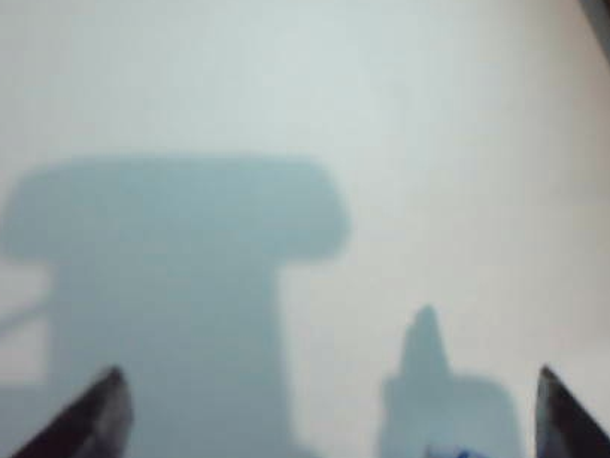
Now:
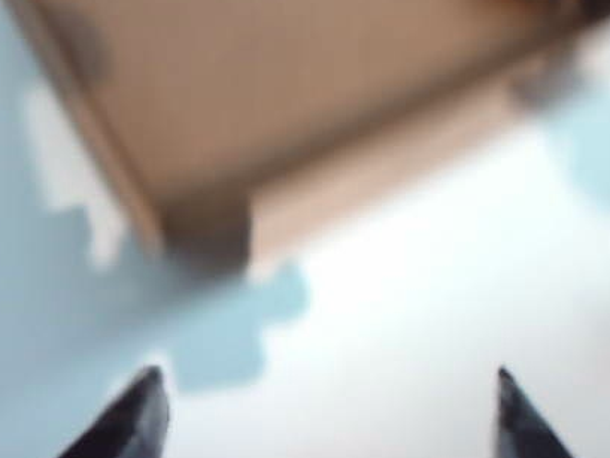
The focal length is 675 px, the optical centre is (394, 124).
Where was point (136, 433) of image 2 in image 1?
on the gripper
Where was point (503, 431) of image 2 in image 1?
on the gripper
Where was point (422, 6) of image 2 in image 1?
out of view
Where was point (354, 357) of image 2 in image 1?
out of view
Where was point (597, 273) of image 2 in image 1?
out of view
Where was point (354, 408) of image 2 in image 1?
out of view
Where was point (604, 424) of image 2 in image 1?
out of view
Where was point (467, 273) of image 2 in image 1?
out of view
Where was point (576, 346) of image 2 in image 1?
out of view
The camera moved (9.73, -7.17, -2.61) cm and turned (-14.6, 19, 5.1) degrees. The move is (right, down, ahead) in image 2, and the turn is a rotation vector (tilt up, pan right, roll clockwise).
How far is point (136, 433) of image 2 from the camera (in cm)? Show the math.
Same point in image 1: it moves with the camera, so can't triangulate
Depth by eye ≈ 8.3 cm
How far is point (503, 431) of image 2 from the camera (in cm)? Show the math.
Same point in image 1: it moves with the camera, so can't triangulate
Depth by eye ≈ 8.8 cm
